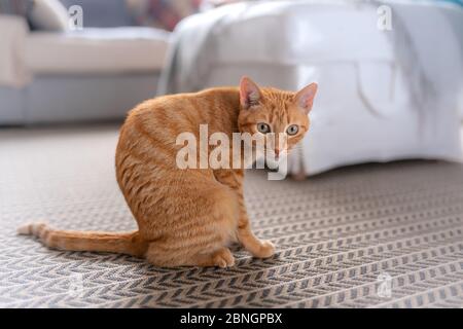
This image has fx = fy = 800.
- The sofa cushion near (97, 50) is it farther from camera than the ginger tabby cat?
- yes
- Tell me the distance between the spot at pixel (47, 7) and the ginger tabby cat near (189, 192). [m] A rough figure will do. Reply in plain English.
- Roughly 1.9 metres.
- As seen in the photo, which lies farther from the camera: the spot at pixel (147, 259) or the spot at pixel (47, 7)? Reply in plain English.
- That's the spot at pixel (47, 7).
